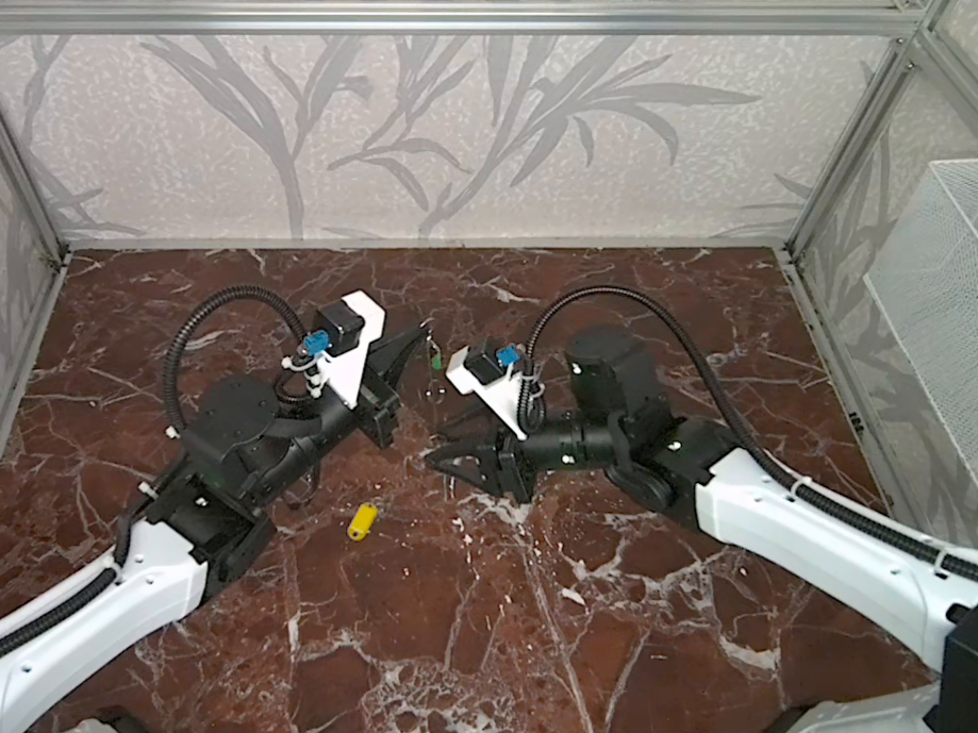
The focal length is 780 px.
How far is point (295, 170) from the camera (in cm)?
117.5
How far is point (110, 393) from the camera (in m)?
1.063
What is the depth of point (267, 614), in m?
0.878
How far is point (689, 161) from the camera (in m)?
1.176
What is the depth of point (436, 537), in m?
0.931
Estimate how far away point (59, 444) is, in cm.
101.9
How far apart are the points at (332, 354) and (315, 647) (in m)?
0.425
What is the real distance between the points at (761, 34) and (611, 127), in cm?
21.9
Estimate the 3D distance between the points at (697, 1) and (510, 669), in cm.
82.4
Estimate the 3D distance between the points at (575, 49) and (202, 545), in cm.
78.8
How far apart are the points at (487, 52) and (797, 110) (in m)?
0.455
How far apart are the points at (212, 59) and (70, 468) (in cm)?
55.8
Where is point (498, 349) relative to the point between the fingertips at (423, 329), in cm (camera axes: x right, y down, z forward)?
6.5, 1.7, -2.1
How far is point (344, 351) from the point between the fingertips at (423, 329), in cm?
12.7
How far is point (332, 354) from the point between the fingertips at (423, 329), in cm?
13.3
